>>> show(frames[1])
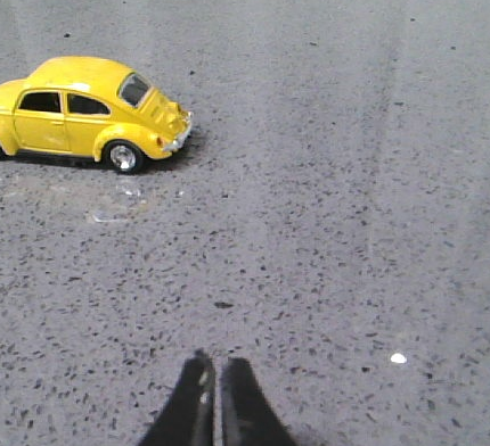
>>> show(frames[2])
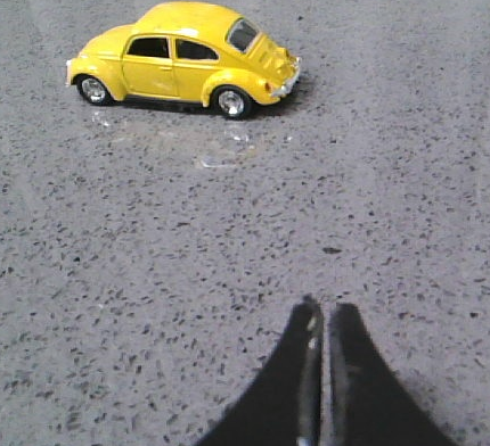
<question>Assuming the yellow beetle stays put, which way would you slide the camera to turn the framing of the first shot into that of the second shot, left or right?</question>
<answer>left</answer>
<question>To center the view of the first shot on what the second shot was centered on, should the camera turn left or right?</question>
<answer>left</answer>
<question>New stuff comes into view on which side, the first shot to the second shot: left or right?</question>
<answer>left</answer>
